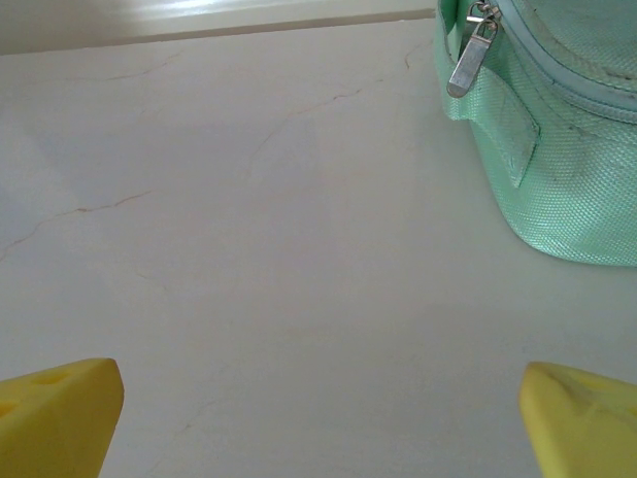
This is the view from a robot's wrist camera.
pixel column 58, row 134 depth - 12 inches
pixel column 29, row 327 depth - 8 inches
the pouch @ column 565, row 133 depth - 6 inches
